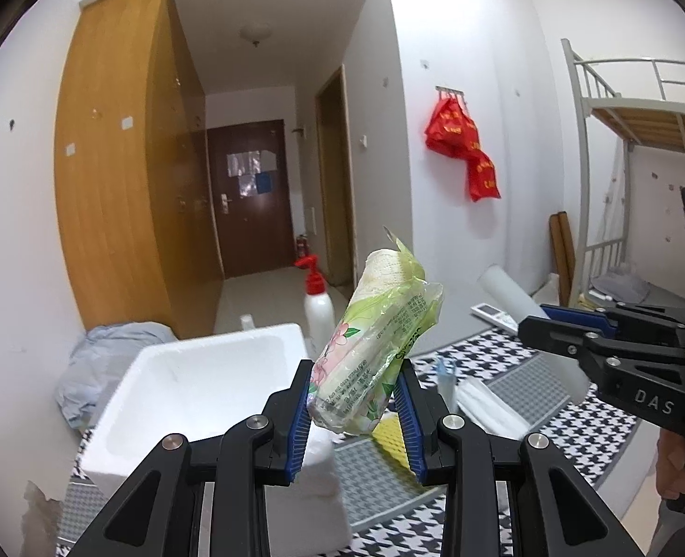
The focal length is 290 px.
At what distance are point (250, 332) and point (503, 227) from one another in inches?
72.61

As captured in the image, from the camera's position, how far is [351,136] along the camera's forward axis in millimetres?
1957

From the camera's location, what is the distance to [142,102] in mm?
926

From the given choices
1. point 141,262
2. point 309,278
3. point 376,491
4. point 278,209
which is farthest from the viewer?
point 278,209

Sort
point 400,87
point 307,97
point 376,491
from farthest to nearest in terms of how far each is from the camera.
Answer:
point 307,97 > point 400,87 > point 376,491

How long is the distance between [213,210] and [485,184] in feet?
10.528

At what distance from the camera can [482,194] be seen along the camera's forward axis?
143.8 centimetres

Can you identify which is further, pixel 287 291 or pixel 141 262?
pixel 287 291

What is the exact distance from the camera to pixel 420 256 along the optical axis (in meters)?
1.503

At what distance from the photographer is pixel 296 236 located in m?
3.894

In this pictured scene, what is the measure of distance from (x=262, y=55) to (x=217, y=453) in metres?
3.290

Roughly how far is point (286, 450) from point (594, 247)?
172.9 cm

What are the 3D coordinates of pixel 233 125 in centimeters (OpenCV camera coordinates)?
(-143.7, -200.8, 321.5)

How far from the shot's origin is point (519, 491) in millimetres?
51

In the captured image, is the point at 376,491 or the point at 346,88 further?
the point at 346,88

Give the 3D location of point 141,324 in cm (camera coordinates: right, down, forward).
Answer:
(-99.2, 21.1, 115.9)

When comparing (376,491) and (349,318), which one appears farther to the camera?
(376,491)

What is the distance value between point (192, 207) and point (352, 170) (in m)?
1.336

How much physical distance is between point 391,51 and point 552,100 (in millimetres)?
1519

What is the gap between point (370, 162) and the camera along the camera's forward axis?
175.6 centimetres

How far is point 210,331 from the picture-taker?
209.0 centimetres

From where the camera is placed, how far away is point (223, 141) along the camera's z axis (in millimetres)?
3234

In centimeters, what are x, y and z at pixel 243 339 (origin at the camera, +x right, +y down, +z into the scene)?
(-9.7, 5.9, 26.5)
